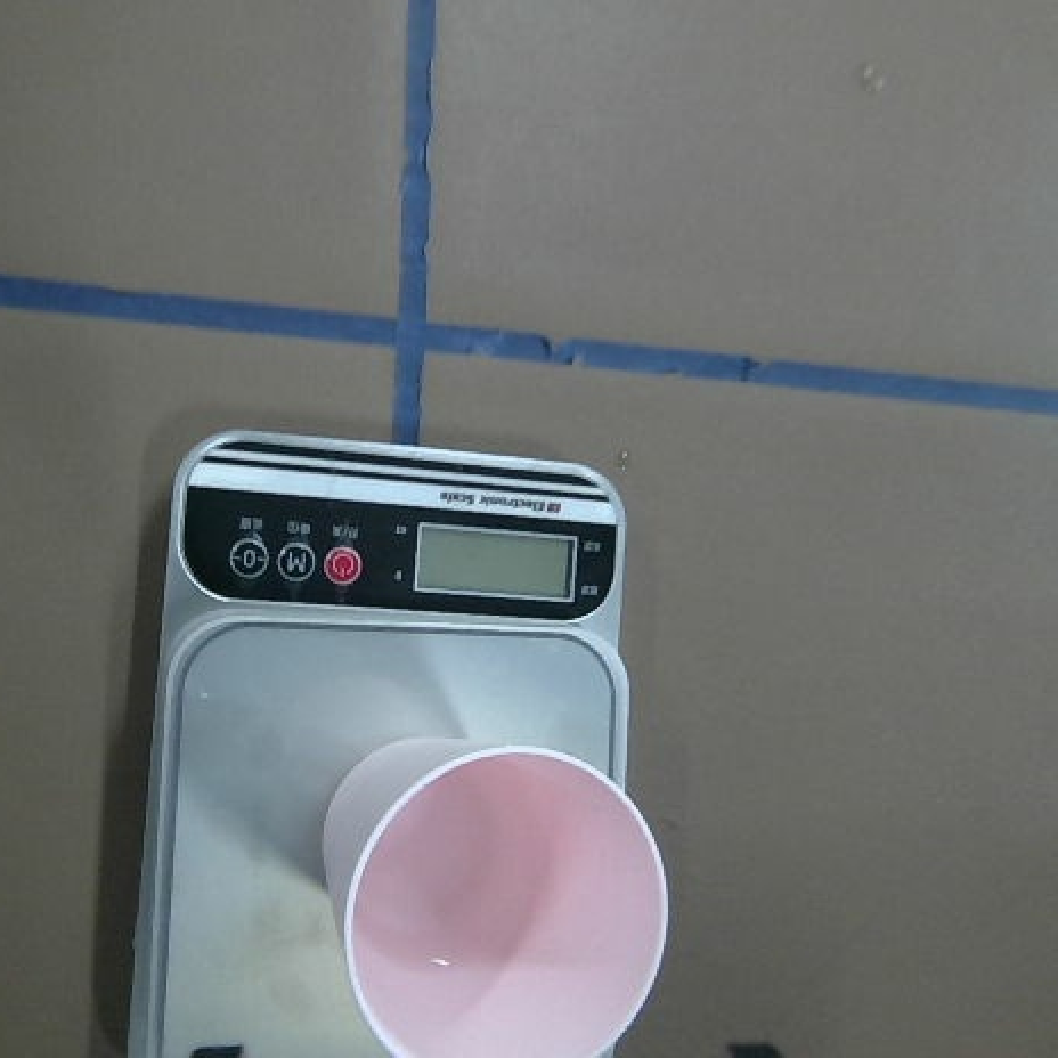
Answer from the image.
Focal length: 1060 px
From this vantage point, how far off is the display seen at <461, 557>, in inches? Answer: Depth: 13.5 inches.
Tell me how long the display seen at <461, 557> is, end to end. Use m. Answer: 0.053 meters end to end.
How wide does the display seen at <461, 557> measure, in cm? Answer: 2.0 centimeters
